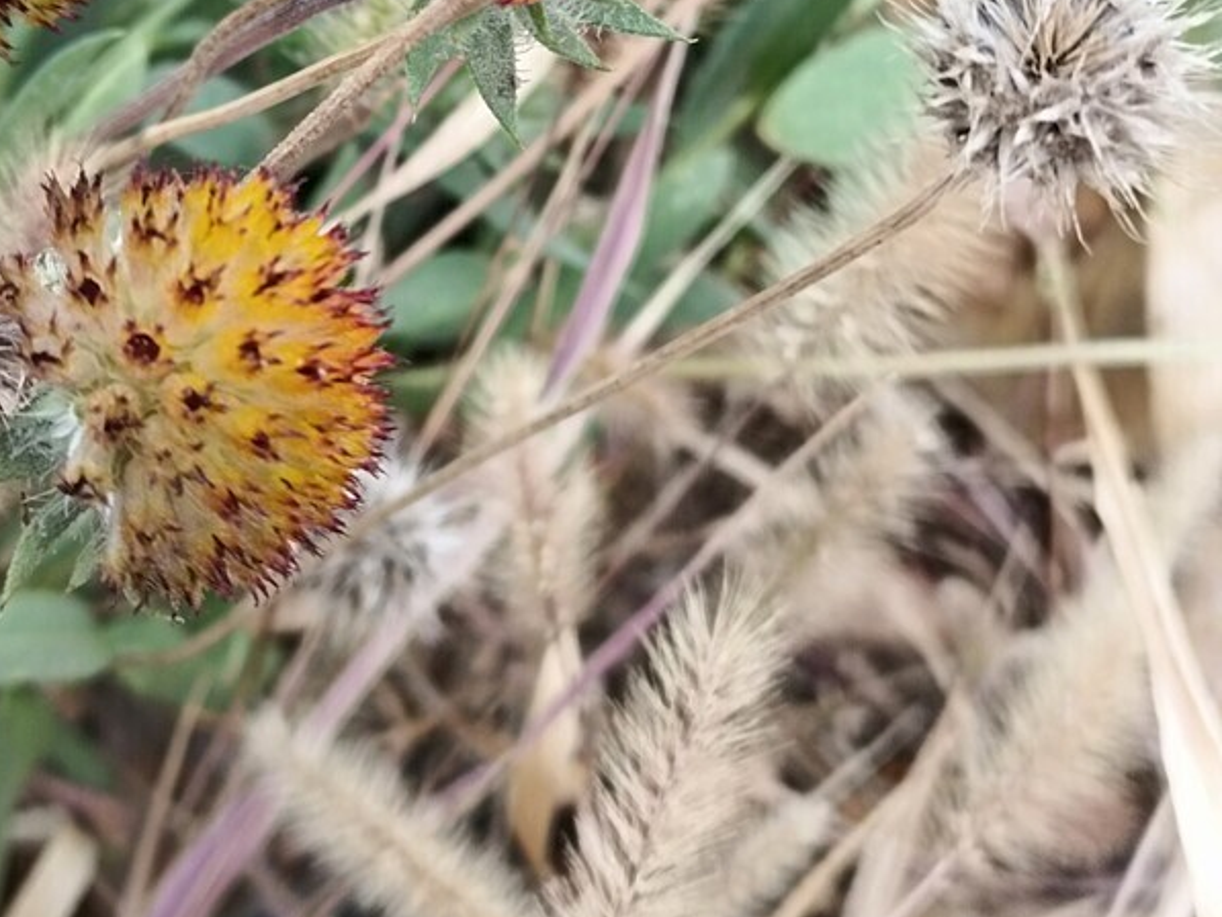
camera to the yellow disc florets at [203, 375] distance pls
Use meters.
about 0.140m
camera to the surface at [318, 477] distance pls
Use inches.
about 5.6in
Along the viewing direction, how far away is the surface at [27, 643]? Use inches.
about 7.4in
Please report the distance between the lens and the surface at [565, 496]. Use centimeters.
about 19.5cm
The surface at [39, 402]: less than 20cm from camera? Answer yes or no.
yes
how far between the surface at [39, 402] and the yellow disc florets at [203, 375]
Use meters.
about 0.012m
